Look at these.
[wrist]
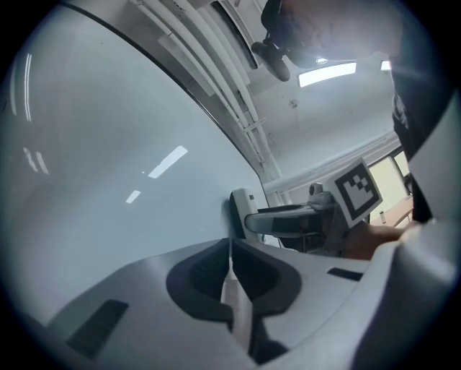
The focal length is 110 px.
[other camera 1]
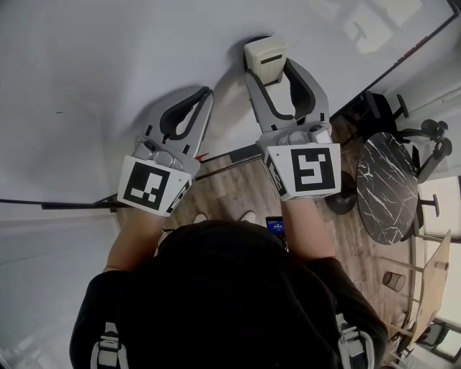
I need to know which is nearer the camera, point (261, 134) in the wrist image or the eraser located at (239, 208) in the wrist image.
Pretty sure it's the eraser located at (239, 208) in the wrist image.
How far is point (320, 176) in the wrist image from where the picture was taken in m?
I'd estimate 1.88 metres.
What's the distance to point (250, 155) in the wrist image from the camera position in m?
Roughly 2.57 metres.
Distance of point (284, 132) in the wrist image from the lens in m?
Looks like 2.37 metres.
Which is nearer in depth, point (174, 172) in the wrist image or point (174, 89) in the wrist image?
The nearer one is point (174, 172) in the wrist image.
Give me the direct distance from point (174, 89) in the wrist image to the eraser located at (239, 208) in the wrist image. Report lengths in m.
Approximately 0.26 metres.
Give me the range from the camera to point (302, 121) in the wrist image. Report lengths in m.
2.11 metres.
